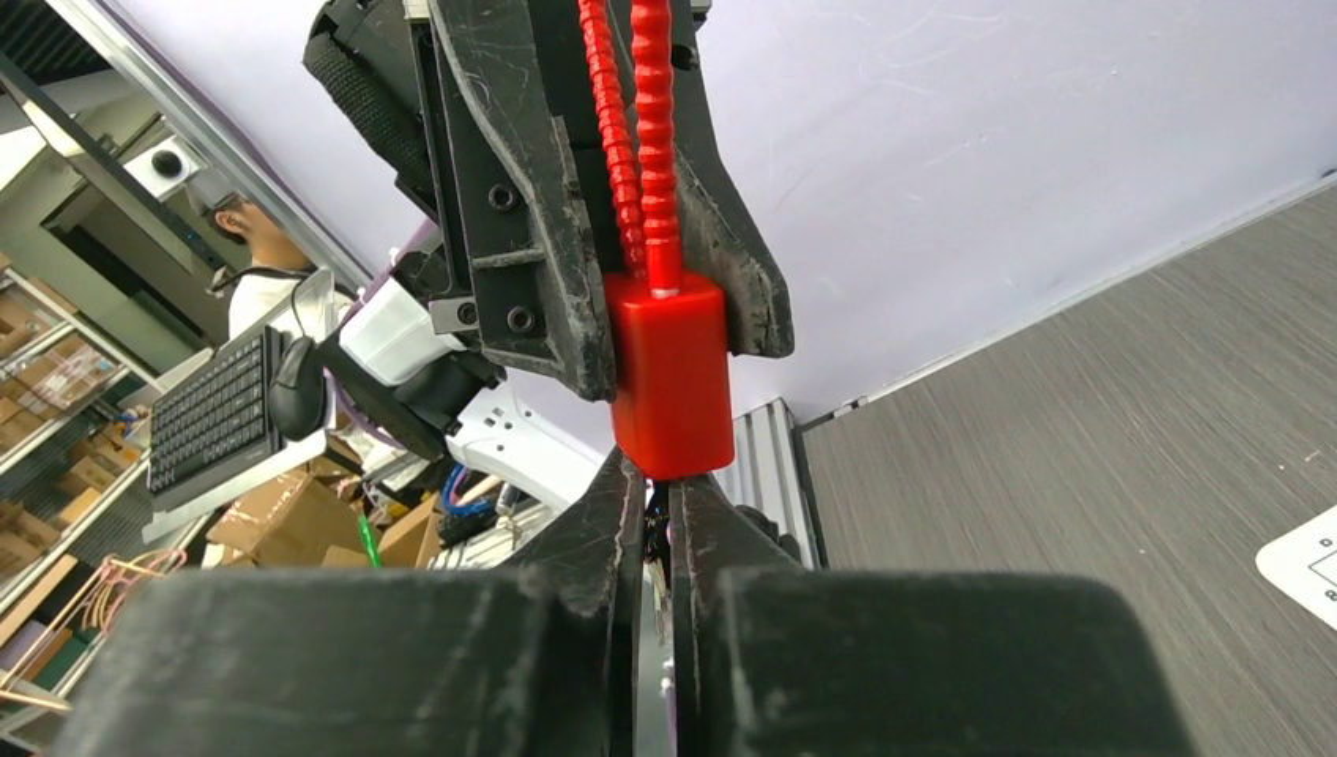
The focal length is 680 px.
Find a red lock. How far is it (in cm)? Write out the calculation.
Position in the image: (670, 335)
Edge pixels: (665, 297), (676, 478)
Size in pixels = sqrt((676 - 665)^2 + (478 - 297)^2) = 181 px
Actual size ≈ 3.0 cm
Depth = focal length * actual size / size in pixels = 680 * 3.0 / 181 = 11.3 cm
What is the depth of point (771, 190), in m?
0.67
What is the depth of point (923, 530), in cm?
56.7
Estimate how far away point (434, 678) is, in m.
0.03
